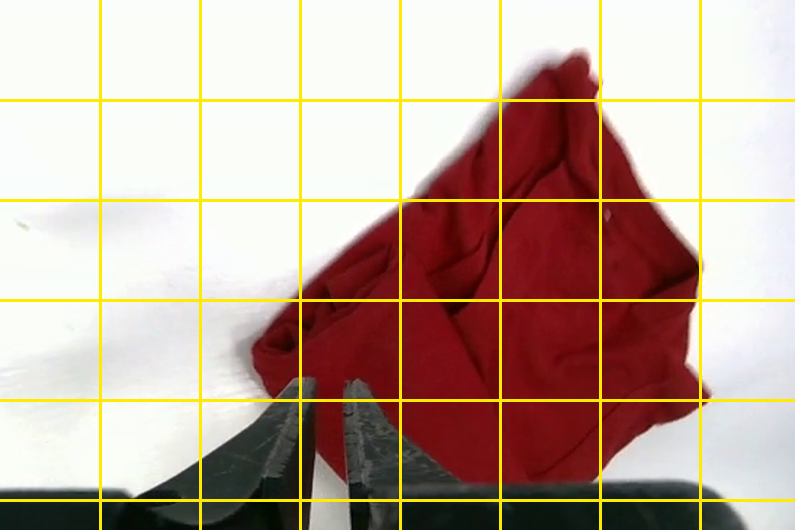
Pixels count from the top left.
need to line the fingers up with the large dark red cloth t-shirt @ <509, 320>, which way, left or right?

right

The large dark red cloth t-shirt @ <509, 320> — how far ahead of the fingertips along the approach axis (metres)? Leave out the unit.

0.126

